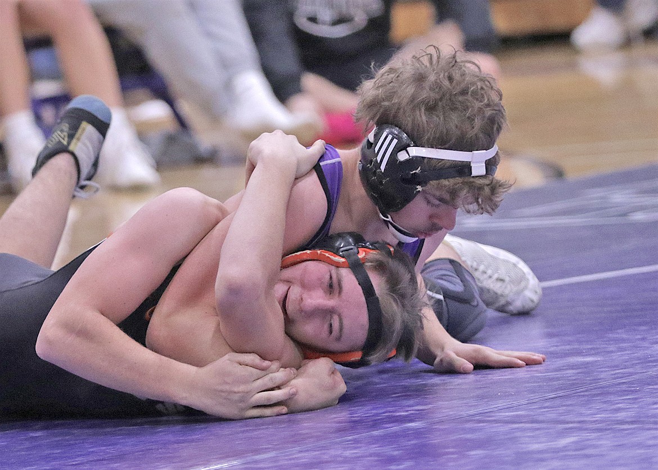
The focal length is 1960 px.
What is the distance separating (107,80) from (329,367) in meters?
6.37

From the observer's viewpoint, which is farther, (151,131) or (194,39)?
(151,131)

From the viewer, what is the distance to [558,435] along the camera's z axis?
8.75 ft

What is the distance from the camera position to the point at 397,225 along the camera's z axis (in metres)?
3.87

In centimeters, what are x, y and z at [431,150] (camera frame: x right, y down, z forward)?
(19, -16, 364)

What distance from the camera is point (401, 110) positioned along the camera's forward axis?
370cm

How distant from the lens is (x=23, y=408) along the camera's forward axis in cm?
380

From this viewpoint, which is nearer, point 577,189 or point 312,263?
point 312,263

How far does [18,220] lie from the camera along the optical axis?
478cm

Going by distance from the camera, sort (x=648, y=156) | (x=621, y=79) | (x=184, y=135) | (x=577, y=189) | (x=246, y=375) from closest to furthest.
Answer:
1. (x=246, y=375)
2. (x=577, y=189)
3. (x=648, y=156)
4. (x=184, y=135)
5. (x=621, y=79)

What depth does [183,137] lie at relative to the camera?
12875mm

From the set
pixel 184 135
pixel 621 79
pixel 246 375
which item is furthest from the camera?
pixel 621 79

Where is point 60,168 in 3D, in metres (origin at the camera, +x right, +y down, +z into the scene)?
(-0.70, -0.17, 5.09)

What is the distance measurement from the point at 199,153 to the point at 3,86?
309cm

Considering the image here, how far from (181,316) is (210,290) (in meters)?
0.08

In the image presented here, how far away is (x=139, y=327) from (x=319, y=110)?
28.4ft

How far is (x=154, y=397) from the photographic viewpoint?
3.33m

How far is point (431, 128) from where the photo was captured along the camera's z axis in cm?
363

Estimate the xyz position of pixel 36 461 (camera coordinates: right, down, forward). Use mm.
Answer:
(-436, 339, 2924)

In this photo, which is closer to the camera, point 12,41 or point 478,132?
point 478,132

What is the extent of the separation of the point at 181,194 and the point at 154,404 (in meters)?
0.40

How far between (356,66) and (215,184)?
9.42 feet

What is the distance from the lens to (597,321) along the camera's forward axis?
4.28 meters
